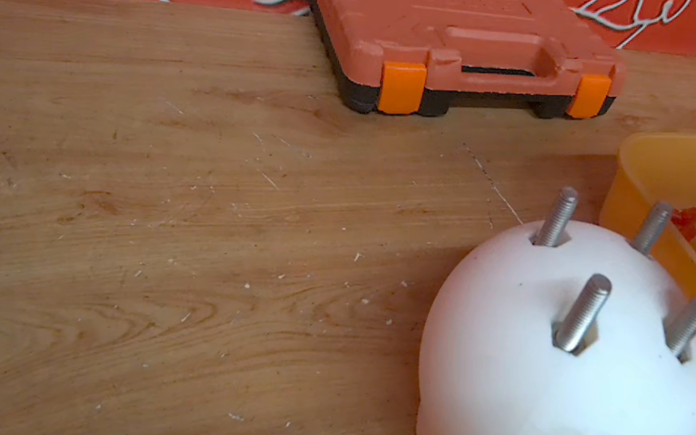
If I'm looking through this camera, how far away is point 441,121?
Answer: The range from the camera to point 441,121 is 17.6 in.
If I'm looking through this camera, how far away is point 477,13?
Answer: The range from the camera to point 477,13 is 18.7 in.
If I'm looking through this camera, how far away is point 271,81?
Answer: The range from the camera to point 271,81 is 17.6 in.
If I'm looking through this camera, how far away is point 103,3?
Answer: The range from the camera to point 103,3 is 19.3 in.
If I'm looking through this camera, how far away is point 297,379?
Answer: The range from the camera to point 297,379 is 10.6 in.
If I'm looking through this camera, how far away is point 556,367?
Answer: The range from the camera to point 556,367 is 6.4 in.
